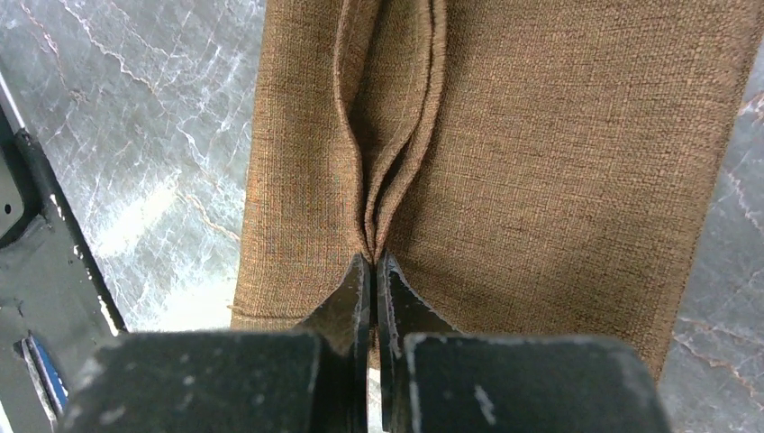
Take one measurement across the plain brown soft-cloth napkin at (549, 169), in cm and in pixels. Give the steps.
Physical size: about 15.1 cm
Edges: (253, 136), (711, 188)
Size in pixels = sqrt((711 - 253)^2 + (188 - 136)^2) = 461 px
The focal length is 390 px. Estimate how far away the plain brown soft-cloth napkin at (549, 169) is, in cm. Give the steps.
Depth = focal length * physical size / size in pixels = 390 * 15.1 / 461 = 12.8 cm
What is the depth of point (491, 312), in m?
0.14
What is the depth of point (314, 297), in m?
0.15
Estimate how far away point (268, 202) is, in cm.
14.8
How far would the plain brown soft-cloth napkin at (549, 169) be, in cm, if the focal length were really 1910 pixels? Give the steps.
Depth = focal length * physical size / size in pixels = 1910 * 15.1 / 461 = 62.6 cm
